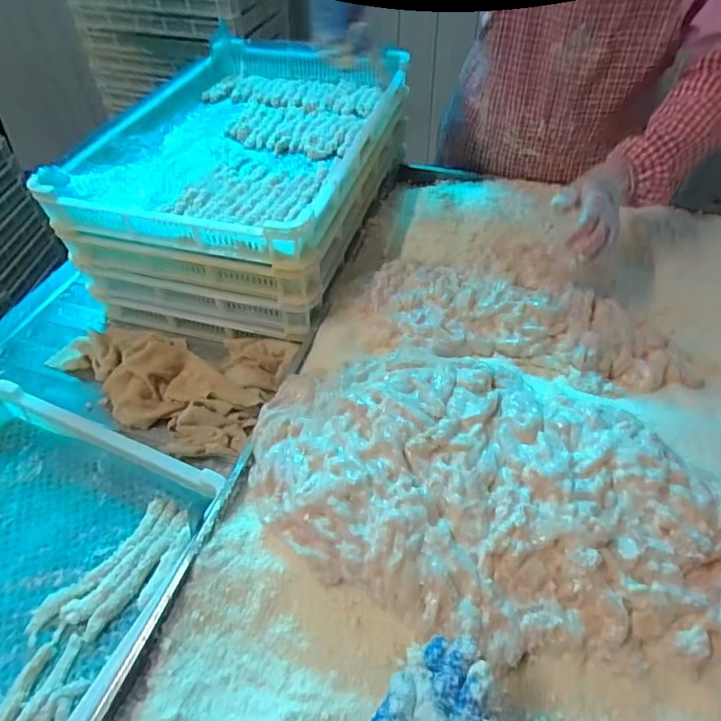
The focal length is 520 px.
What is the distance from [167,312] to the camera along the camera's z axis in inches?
31.58

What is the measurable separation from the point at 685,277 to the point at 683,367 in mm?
234

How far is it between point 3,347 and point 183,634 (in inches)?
23.36

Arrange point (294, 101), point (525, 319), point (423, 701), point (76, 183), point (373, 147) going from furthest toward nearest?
point (294, 101)
point (373, 147)
point (76, 183)
point (525, 319)
point (423, 701)

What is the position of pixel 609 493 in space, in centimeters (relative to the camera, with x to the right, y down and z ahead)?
(22.8, 12.2, 48.0)

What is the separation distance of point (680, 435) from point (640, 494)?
0.362ft

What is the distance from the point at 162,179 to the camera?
779 millimetres

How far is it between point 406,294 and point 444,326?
7.4cm

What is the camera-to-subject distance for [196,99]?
971 millimetres

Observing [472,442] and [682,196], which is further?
[682,196]

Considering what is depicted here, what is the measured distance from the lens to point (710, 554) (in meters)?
0.455

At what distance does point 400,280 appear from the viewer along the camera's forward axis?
2.406ft

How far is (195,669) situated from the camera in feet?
1.541

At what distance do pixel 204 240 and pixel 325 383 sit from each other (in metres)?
0.243

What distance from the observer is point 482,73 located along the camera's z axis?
0.920 meters

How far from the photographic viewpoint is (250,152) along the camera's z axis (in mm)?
837

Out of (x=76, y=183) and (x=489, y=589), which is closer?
(x=489, y=589)

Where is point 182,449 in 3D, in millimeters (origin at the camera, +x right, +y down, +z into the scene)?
(-225, 113, 660)

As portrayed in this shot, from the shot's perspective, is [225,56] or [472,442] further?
[225,56]

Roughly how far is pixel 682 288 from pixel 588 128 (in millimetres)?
307

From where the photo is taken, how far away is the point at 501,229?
0.817 meters

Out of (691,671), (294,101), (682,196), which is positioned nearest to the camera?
(691,671)

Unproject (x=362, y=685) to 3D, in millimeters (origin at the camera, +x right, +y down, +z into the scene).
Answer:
(2, 281, 452)
